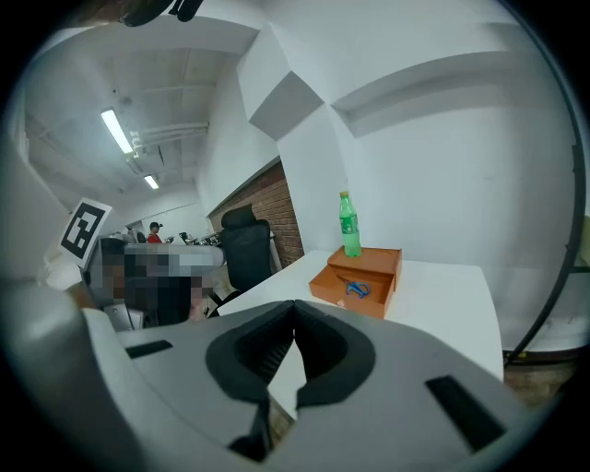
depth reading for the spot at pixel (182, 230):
459.6 cm
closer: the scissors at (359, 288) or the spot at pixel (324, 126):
the scissors at (359, 288)
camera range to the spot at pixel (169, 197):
414.3 cm
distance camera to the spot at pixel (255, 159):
113.1 cm
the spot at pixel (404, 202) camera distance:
55.2 cm
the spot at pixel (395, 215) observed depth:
60.6 cm
